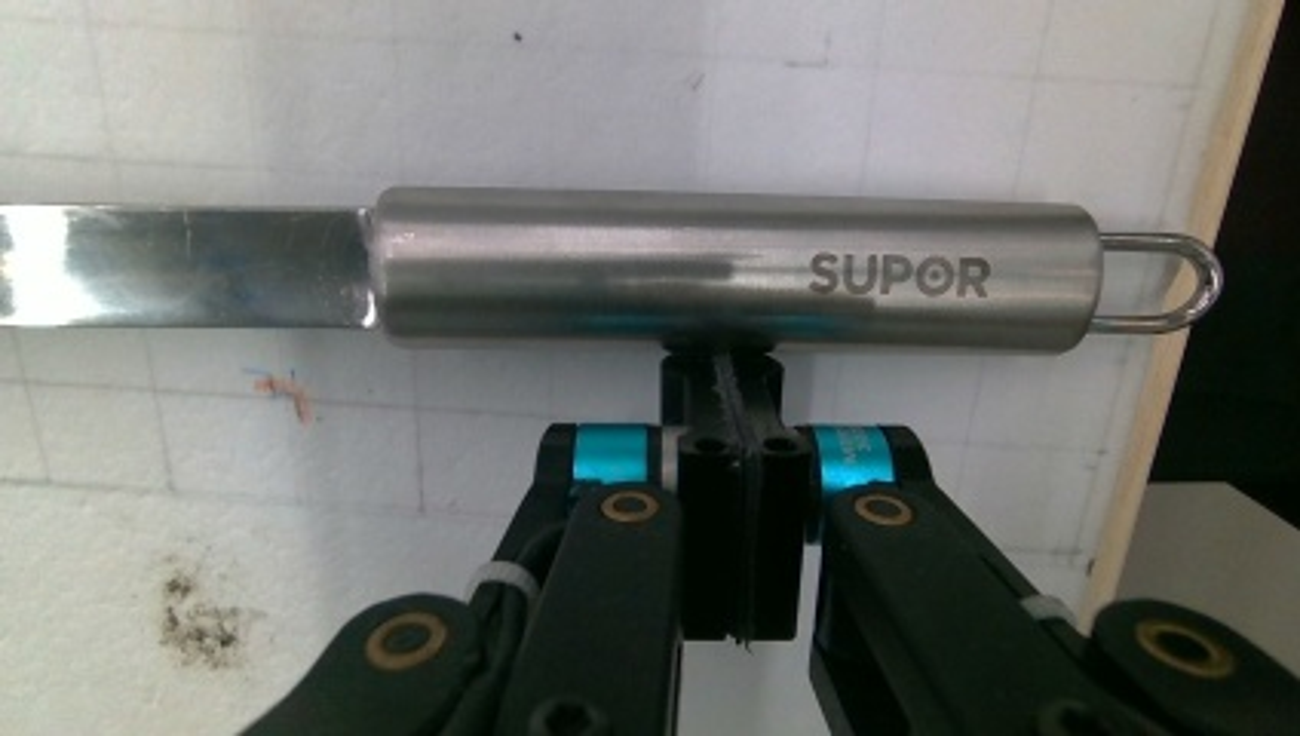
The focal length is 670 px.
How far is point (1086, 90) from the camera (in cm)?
9.8
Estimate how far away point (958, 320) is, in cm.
9.5
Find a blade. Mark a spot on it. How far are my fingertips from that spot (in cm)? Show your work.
Where the fingertips would meet: at (707, 411), depth: about 11.4 cm
Blade: at (105, 268), depth: about 9.3 cm
Forward = object depth - fingertip depth = 9.3 - 11.4 = -2.1 cm
Right of the fingertips: about -8.6 cm
Down from the fingertips: about -2.1 cm
Total distance = sqrt(forward^2 + right^2 + down^2) = sqrt((-2.1)^2 + (-8.6)^2 + (-2.1)^2) = 9.1 cm
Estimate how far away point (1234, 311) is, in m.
0.212
